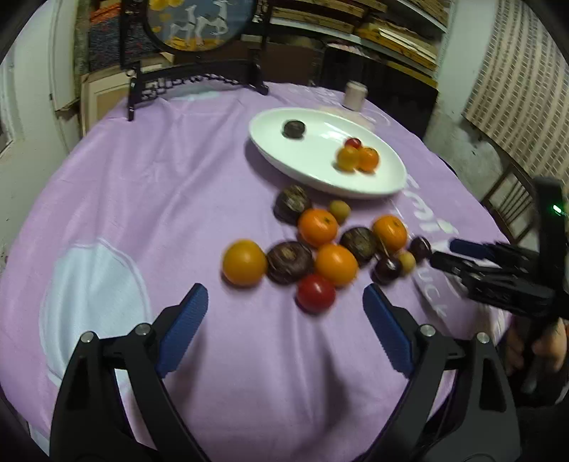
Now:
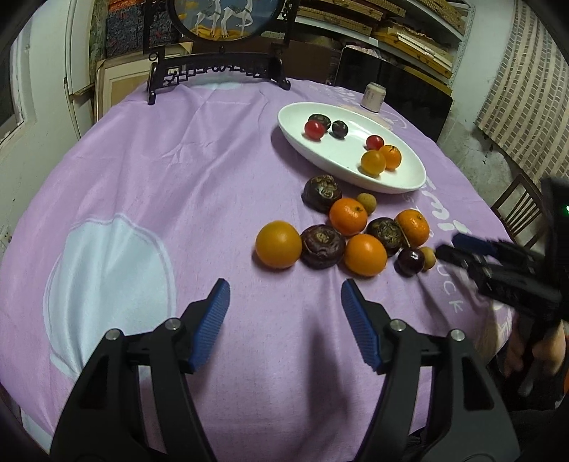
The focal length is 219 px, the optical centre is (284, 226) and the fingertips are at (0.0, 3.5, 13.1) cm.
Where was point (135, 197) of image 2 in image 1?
[113, 220]
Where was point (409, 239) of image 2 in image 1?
[386, 246]
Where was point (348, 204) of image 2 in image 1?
[317, 216]
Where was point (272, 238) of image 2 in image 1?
[236, 258]
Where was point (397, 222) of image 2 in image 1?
[372, 230]
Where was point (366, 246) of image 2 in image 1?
[335, 258]
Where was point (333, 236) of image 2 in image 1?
[298, 252]
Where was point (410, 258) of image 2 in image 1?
[386, 267]
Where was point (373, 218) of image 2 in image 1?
[346, 227]
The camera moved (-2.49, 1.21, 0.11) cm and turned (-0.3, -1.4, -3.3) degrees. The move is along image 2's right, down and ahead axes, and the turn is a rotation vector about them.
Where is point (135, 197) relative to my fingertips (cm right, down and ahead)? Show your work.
Same point in image 1: (113, 220)
Lens distortion: too large to triangulate
Depth by eye: about 18.6 cm
Right of the camera: about -15.4 cm
Down from the camera: about -2.9 cm
From the fingertips = (right, down, depth) - fingertips = (-15.4, -2.9, 18.6) - (0.0, 3.5, 13.1) = (-15.4, -6.4, 5.5) cm
Between the fingers? no
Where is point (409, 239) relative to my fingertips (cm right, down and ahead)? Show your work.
Same point in image 1: (386, 246)
Lens distortion: too large to triangulate
Depth by eye: about 20.7 cm
Right of the camera: about 13.4 cm
Down from the camera: about 1.5 cm
From the fingertips = (right, down, depth) - fingertips = (13.4, 1.5, 20.7) - (0.0, 3.5, 13.1) = (13.4, -2.0, 7.6) cm
Between the fingers? no
